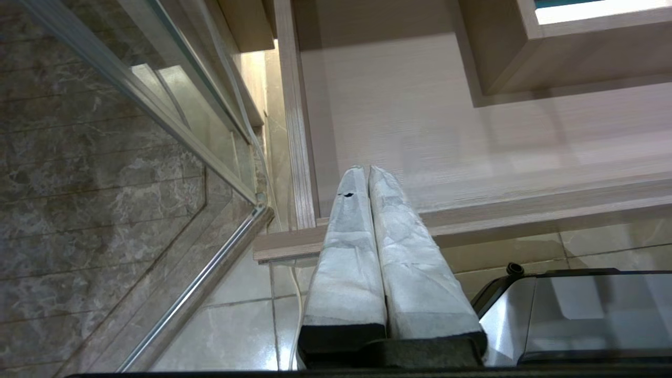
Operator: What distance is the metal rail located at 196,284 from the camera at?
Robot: That's 61.6 cm.
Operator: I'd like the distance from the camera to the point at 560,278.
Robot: The depth is 42.2 cm.
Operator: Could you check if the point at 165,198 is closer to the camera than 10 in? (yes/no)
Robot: No.
